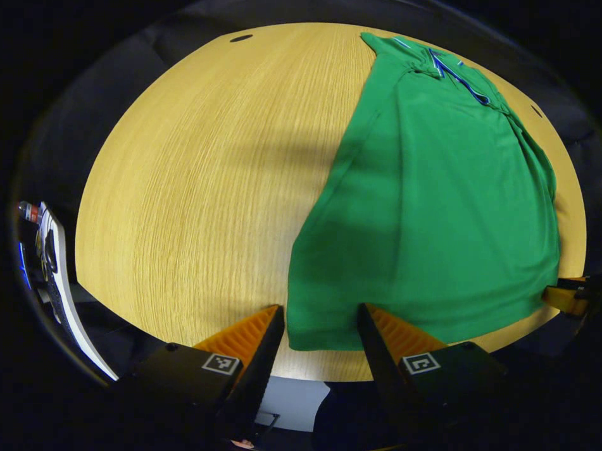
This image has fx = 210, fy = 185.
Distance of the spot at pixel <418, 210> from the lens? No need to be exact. 0.16 meters
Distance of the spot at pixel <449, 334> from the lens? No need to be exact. 0.13 meters
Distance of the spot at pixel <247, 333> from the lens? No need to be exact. 0.11 meters
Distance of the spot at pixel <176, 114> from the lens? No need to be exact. 0.23 meters
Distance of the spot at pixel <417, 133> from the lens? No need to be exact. 0.18 meters
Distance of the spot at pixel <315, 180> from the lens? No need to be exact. 0.18 meters
